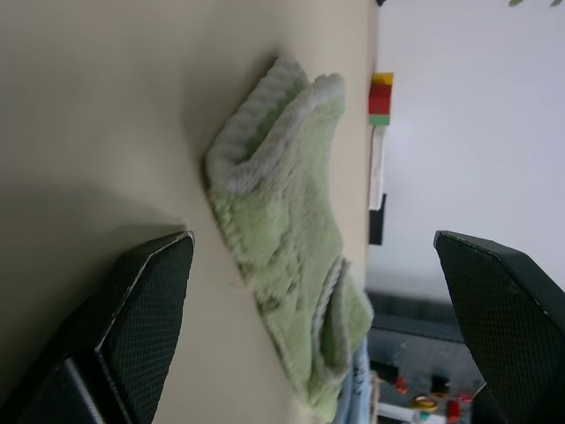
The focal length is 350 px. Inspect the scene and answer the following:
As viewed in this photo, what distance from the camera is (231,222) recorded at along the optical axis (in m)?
0.12

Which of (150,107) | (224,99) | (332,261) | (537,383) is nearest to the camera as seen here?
(537,383)

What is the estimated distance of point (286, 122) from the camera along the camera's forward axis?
0.12m

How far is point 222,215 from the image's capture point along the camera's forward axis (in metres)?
0.11

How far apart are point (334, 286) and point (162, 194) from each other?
7.30 inches

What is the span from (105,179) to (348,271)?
0.740 feet

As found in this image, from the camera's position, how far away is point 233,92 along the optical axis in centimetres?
11.8

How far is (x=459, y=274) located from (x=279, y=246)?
73 millimetres

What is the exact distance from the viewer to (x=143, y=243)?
0.270ft

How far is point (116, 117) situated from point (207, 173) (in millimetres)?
35

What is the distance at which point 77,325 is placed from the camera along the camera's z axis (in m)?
0.06

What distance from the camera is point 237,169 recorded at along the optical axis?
0.11m

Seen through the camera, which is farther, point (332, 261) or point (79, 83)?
point (332, 261)

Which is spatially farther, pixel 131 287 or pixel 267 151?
pixel 267 151

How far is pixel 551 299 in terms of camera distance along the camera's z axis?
2.41 inches

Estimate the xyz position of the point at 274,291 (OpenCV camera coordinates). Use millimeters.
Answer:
(-3, 35, 157)

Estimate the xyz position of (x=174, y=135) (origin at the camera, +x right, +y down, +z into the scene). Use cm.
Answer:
(-2.9, -2.1, 9.4)

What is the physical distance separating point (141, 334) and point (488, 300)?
72 millimetres

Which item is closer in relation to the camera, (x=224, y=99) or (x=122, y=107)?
(x=122, y=107)

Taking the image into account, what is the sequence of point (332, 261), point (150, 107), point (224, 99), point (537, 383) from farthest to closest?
point (332, 261), point (224, 99), point (150, 107), point (537, 383)

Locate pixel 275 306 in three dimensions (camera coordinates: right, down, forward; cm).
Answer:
(-0.2, 4.4, 16.4)

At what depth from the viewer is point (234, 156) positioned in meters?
0.11
